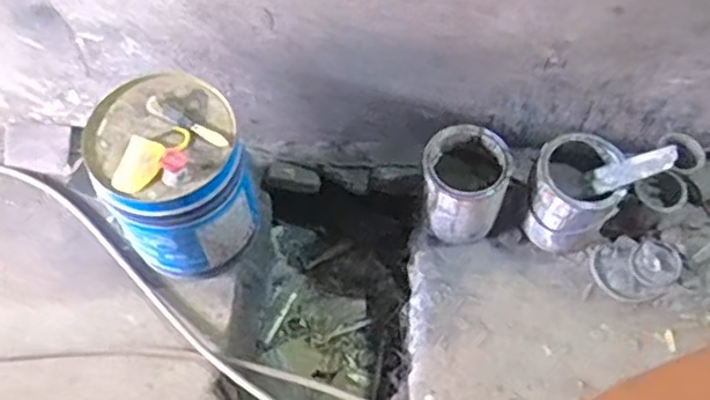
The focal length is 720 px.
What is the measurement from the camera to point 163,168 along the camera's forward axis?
1214mm

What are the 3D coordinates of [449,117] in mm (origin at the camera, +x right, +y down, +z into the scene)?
(207, -182, 1576)

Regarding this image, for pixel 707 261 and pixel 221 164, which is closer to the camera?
pixel 221 164

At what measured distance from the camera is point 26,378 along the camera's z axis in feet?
4.573

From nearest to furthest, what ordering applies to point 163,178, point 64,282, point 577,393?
1. point 163,178
2. point 577,393
3. point 64,282

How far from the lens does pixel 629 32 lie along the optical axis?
4.359 feet

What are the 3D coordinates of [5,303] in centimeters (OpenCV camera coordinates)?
(-73.6, 21.8, 150.7)

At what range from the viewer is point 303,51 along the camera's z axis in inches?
54.91

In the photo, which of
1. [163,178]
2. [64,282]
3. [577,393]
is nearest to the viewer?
[163,178]

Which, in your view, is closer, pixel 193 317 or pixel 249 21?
pixel 249 21

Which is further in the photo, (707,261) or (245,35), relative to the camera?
(707,261)

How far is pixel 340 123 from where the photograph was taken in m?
1.610

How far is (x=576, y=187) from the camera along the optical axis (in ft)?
4.801

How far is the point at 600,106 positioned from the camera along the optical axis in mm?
1538

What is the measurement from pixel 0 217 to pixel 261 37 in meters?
0.746

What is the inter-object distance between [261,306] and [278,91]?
50.0 centimetres

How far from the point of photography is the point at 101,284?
1.524 metres

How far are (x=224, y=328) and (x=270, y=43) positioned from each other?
0.580 metres

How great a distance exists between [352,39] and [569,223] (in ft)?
1.809

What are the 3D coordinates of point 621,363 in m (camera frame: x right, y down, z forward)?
(0.517, 0.317, 1.387)

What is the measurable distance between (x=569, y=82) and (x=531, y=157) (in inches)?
8.55

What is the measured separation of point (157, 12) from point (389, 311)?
871mm

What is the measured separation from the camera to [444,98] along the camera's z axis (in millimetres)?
1525
